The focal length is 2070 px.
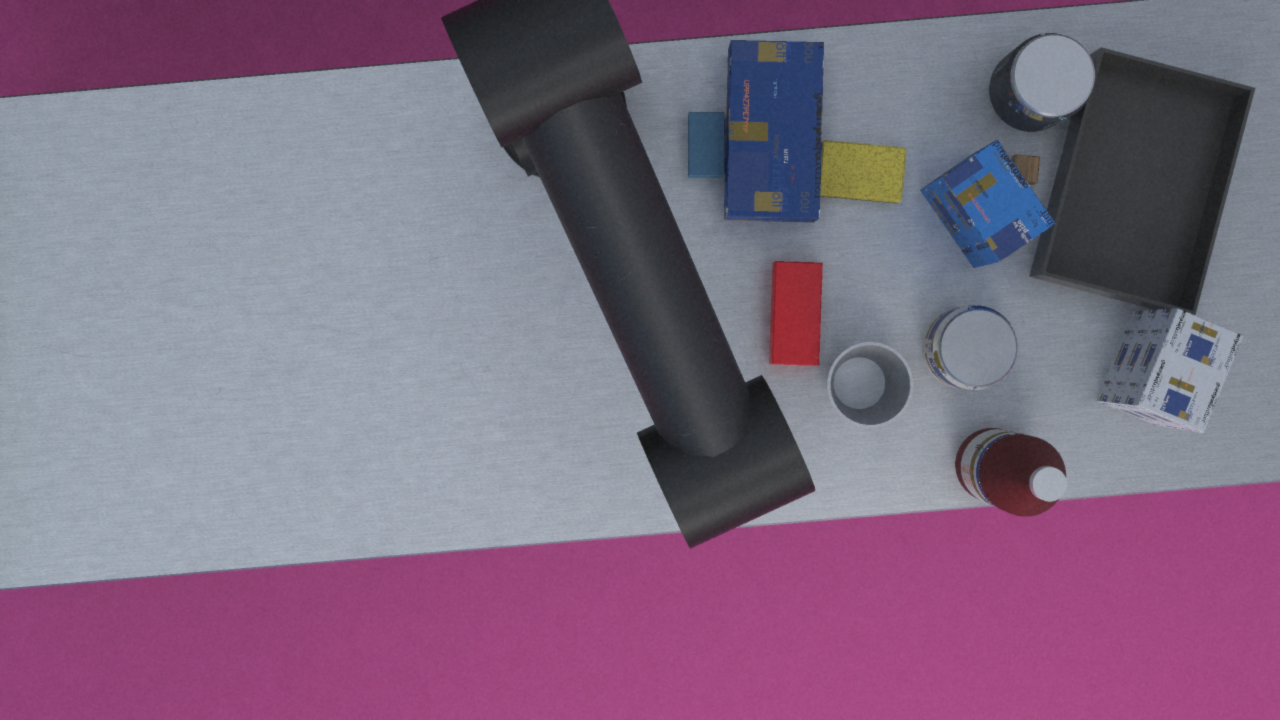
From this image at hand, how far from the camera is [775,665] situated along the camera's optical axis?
2735 millimetres

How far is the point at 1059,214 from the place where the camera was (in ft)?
6.743

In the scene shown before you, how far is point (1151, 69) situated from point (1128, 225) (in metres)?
0.159

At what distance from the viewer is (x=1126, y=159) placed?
211.5 centimetres

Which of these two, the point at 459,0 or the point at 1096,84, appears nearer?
the point at 1096,84

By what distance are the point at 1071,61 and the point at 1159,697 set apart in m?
1.076

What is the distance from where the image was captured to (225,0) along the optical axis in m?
2.730

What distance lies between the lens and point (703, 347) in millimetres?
1582

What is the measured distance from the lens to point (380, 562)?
2.735 metres

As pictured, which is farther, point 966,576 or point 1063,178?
point 966,576

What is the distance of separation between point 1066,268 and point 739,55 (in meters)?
0.402

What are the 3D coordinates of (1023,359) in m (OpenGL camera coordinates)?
(0.393, 0.001, -2.120)

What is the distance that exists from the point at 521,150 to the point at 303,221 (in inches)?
10.79

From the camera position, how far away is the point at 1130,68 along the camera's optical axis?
6.901ft

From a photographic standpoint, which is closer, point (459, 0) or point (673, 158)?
point (673, 158)

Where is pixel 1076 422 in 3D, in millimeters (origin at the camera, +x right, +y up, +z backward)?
(447, -64, -2120)

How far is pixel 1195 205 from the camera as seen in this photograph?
6.941ft
